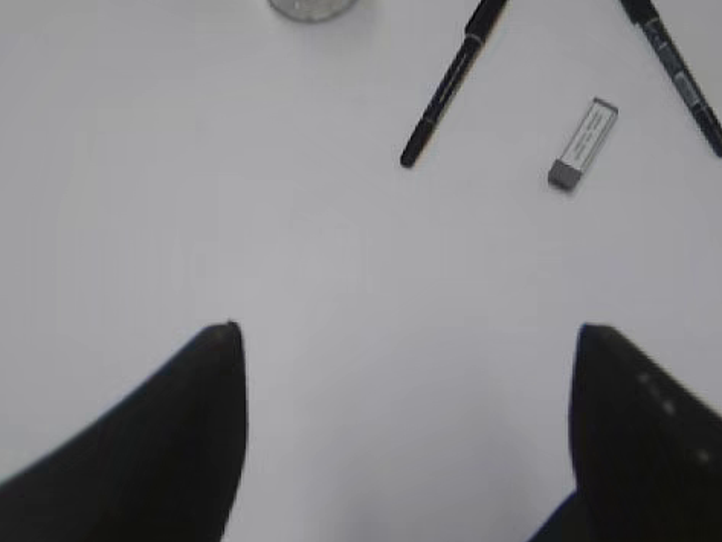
Q1. How far do the arm's fingertips sit from the black pen @ (x=480, y=25)? Roughly is fine.
A1. Around 35 centimeters, I'd say.

